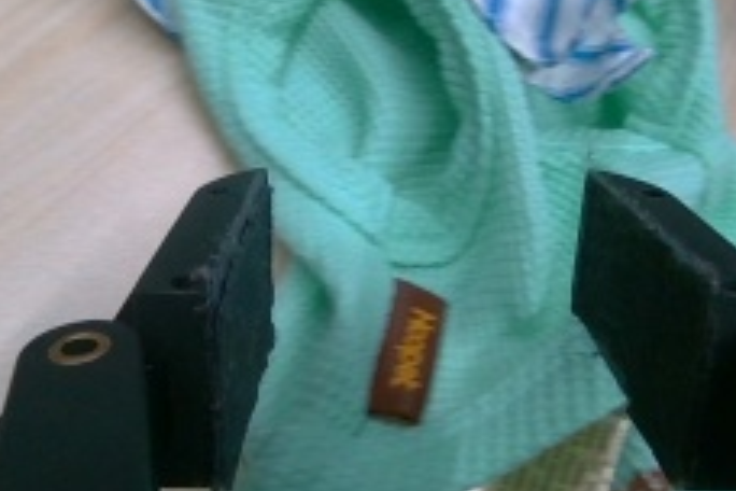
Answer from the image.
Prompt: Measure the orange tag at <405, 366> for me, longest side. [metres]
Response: About 0.025 m.

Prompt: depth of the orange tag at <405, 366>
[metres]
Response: About 0.131 m.

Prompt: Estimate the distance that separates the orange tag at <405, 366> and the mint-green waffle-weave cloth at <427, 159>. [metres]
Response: About 0.047 m.

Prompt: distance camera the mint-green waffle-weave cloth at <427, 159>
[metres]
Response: About 0.156 m.

